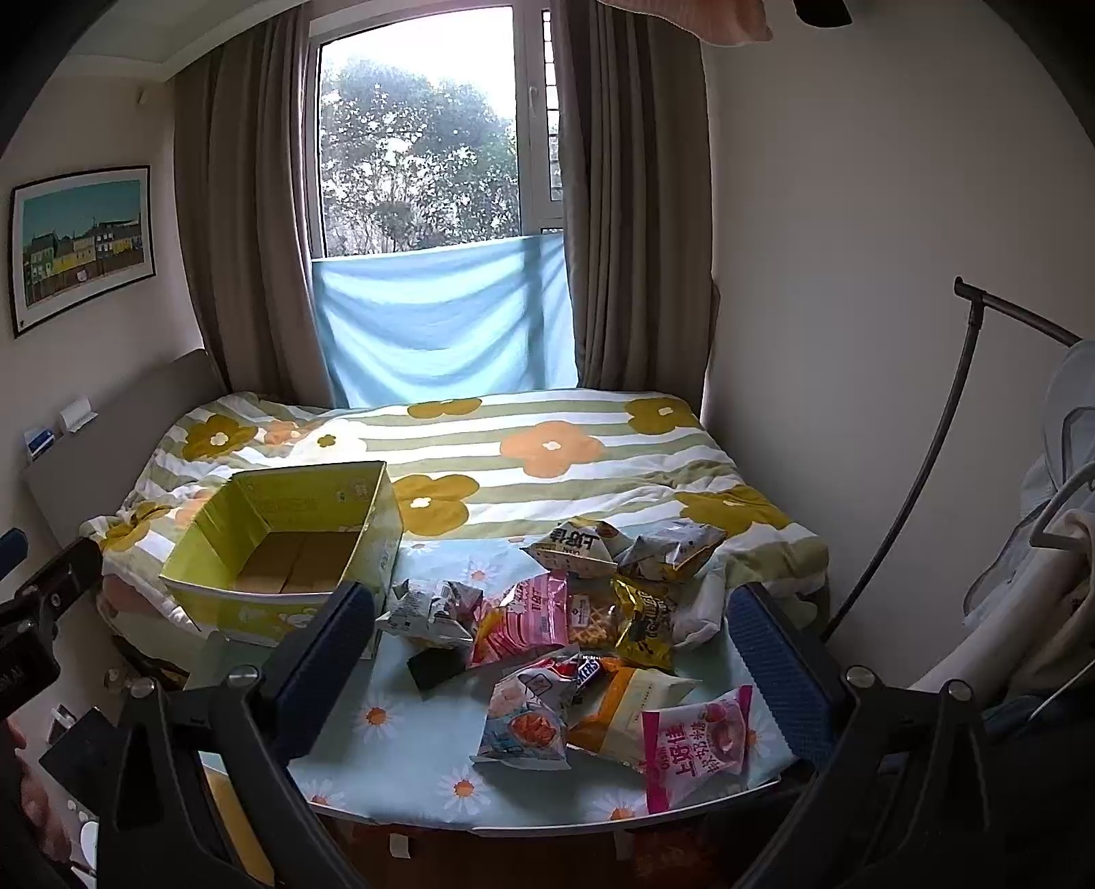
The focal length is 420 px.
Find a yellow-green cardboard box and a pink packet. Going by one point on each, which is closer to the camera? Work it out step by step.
Yellow-green cardboard box: at (272, 544), depth ≈ 58.7 cm
Pink packet: at (526, 621), depth ≈ 40.8 cm
Comparison: 40.8 < 58.7
Closer: pink packet
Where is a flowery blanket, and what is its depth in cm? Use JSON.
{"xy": [488, 473], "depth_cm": 111.3}
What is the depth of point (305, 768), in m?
0.293
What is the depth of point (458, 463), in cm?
115.9
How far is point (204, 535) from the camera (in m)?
0.474
